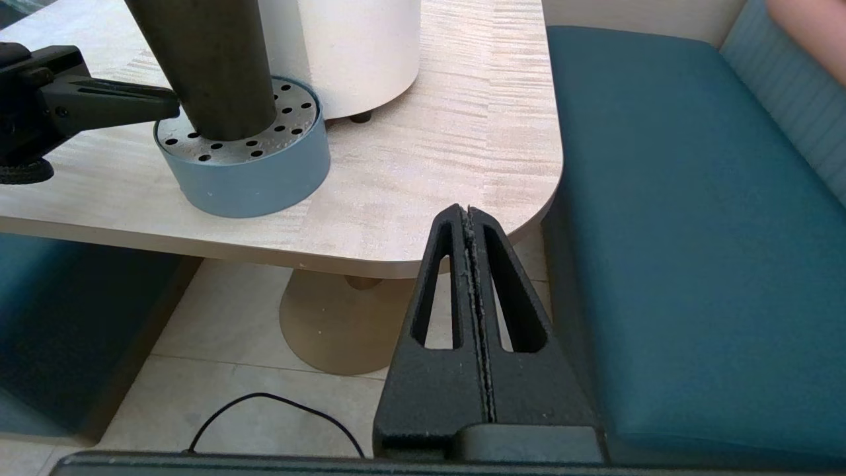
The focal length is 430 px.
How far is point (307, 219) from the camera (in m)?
0.321
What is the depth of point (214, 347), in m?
1.056
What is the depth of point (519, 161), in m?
0.375
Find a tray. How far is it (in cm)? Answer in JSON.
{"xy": [257, 178], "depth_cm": 29.7}
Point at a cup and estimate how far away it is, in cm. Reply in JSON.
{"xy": [205, 65], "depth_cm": 26.0}
